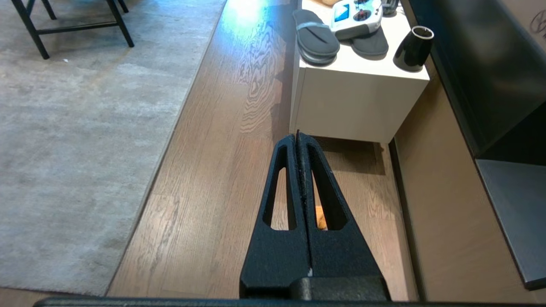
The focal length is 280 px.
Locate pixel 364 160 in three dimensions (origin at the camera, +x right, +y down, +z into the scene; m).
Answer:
(0.372, 0.034, 1.117)

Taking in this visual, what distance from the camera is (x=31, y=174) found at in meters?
0.983

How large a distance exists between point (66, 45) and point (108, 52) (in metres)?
0.235

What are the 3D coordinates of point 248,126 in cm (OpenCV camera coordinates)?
(-10.6, -11.2, 118.3)

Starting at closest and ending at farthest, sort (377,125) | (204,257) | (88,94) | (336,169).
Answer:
(204,257), (377,125), (336,169), (88,94)

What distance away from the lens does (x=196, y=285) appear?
806mm

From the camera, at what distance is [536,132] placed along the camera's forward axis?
1.908 ft

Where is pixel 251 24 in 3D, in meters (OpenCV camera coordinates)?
(-0.131, -0.779, 1.665)

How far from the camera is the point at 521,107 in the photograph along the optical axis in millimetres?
568

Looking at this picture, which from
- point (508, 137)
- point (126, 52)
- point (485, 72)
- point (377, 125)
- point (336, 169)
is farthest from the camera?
point (126, 52)

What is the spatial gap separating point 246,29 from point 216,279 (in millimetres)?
1386

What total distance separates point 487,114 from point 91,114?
139.5 cm

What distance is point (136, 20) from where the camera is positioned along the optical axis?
63.37 inches

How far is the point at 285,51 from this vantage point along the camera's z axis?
1.529 m

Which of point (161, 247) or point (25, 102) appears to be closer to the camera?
point (161, 247)

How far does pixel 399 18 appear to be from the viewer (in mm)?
1020

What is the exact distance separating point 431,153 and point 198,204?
30.80 inches

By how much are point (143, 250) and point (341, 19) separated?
972 millimetres

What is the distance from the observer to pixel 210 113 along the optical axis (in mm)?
1213

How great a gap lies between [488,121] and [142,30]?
1.674 m

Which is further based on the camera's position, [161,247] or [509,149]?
[161,247]

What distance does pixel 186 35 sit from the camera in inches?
61.26
